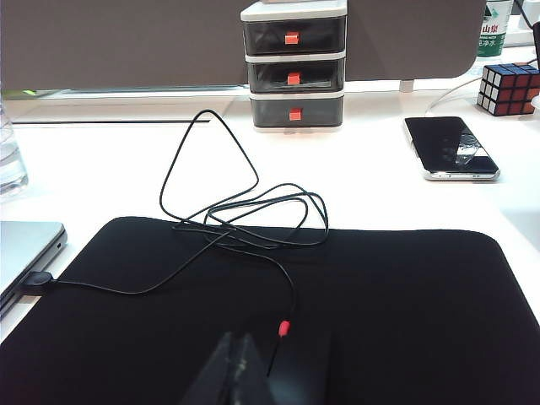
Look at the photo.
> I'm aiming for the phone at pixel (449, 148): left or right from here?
Right.
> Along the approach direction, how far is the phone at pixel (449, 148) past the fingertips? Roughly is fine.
Around 0.35 m.
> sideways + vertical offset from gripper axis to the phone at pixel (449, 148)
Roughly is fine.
Right: 0.20 m, then down: 0.10 m.
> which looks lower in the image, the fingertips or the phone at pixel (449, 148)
The fingertips.
